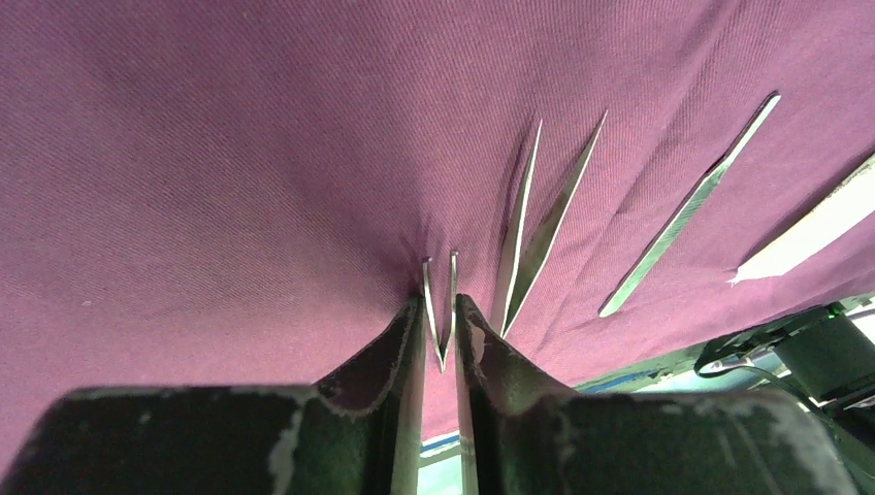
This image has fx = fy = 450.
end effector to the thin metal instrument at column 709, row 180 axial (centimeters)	3
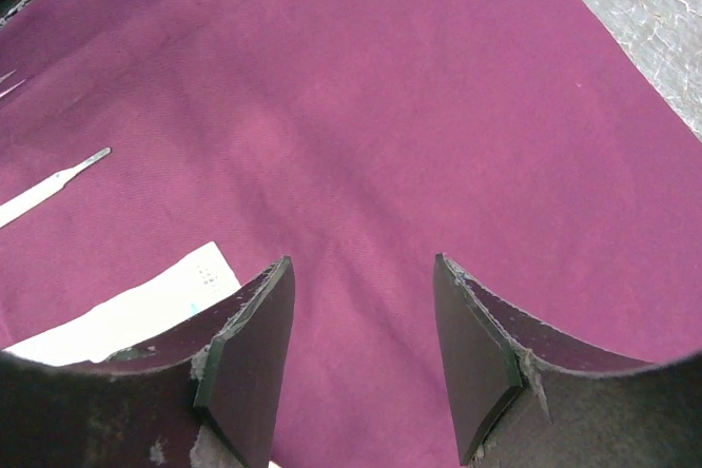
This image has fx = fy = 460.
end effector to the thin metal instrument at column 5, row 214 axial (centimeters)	8
